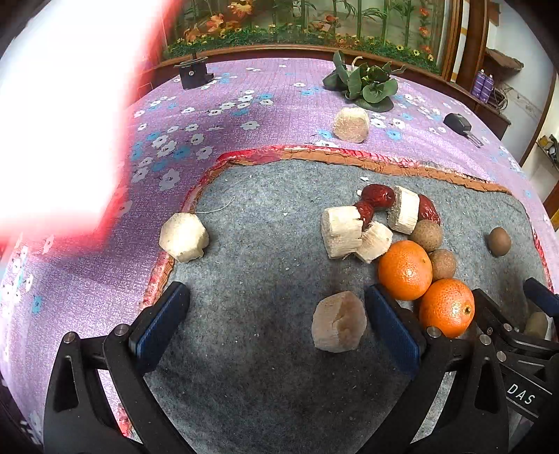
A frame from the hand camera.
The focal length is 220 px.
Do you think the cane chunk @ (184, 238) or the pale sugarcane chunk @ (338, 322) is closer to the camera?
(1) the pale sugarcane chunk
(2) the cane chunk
(1) the pale sugarcane chunk
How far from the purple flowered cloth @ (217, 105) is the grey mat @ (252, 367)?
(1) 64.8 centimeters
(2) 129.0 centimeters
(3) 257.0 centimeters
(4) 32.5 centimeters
(4) 32.5 centimeters
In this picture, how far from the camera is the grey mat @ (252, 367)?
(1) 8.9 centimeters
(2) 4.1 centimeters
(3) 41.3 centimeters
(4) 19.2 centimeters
(1) 8.9 centimeters
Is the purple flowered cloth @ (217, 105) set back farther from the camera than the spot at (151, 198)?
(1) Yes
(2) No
(1) Yes
